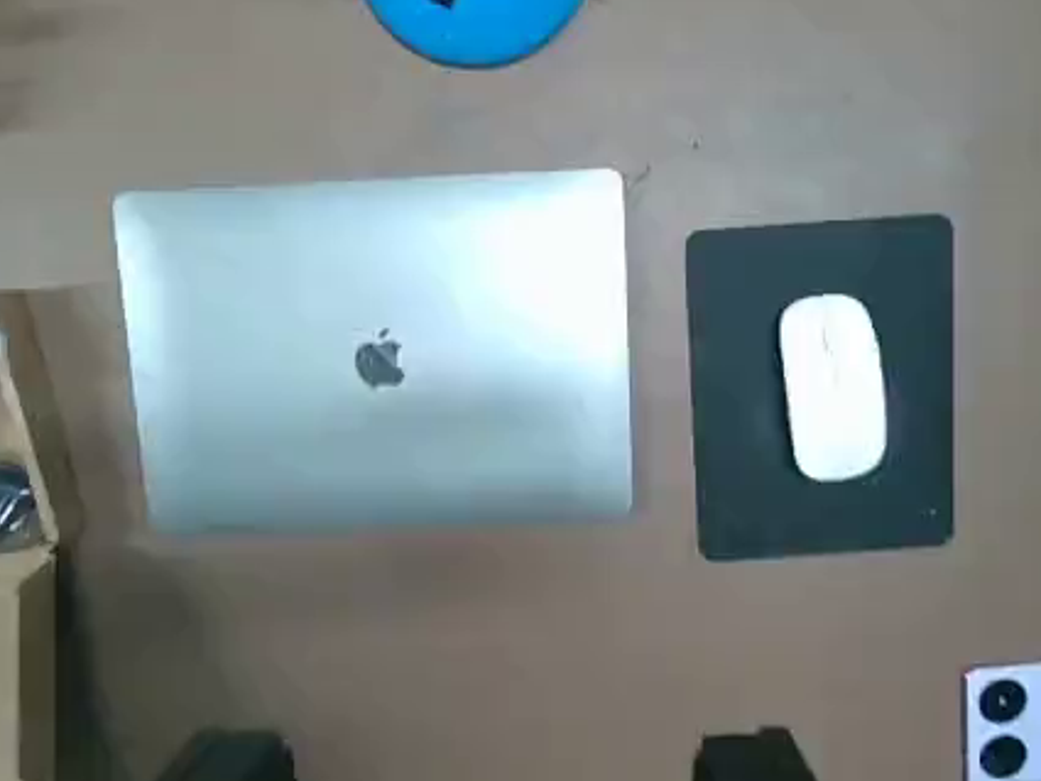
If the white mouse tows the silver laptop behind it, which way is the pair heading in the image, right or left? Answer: Right.
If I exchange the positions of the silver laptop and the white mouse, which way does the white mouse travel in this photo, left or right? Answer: Left.
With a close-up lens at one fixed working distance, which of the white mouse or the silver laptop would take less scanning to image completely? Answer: The white mouse.
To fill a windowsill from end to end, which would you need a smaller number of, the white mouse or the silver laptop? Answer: The silver laptop.
